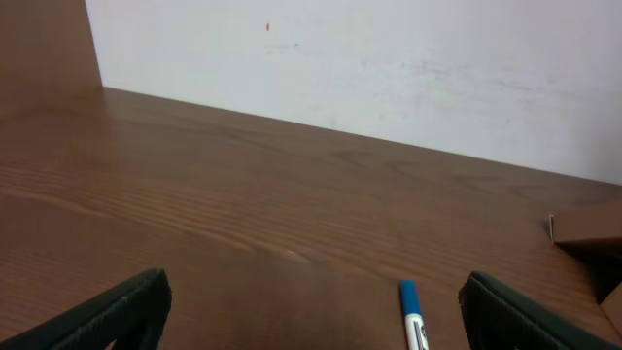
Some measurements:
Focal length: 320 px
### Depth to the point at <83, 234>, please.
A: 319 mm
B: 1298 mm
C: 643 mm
A

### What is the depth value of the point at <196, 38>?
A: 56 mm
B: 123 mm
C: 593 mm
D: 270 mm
C

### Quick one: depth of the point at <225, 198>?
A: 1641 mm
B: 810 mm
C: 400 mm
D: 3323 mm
C

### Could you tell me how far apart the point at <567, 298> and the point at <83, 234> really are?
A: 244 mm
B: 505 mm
B

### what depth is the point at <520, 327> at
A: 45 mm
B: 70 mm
B

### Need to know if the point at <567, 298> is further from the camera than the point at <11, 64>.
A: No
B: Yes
A

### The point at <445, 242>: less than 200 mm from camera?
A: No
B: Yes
A

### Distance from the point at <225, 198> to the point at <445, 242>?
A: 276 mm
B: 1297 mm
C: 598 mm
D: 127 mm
A

